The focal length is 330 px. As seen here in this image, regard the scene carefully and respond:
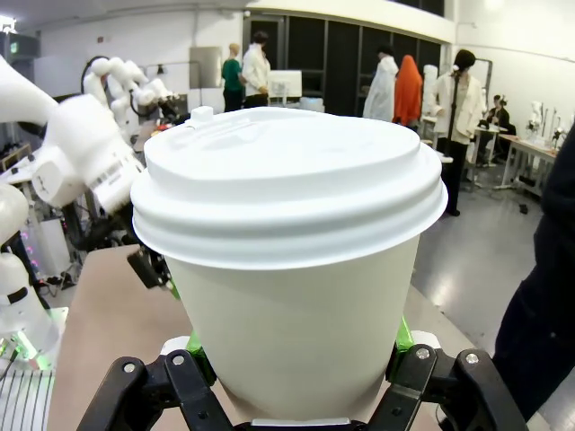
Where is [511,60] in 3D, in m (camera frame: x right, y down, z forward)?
(4.179, -3.044, 4.563)

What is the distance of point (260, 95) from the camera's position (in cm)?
380.5

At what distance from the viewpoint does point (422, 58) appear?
6039 millimetres

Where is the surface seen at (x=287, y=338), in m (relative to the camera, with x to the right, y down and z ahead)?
(0.000, 0.028, 0.076)

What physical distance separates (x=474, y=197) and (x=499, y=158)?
2177mm

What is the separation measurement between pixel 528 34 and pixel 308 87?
4.385m

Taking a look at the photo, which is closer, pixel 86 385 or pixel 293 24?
pixel 86 385

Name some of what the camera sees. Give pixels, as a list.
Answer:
- cup (292,314)

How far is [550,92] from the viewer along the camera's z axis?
3.871m

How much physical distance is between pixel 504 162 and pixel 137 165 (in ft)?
20.168

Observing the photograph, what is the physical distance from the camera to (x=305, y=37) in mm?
5316

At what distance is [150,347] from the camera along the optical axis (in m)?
0.532

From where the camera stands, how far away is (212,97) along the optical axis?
5.370 m

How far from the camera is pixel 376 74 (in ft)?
10.128

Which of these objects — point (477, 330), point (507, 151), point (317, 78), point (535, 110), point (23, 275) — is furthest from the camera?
point (317, 78)

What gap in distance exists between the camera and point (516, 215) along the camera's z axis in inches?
125.31

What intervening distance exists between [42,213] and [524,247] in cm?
403.8

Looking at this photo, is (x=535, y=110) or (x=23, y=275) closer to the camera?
(x=23, y=275)
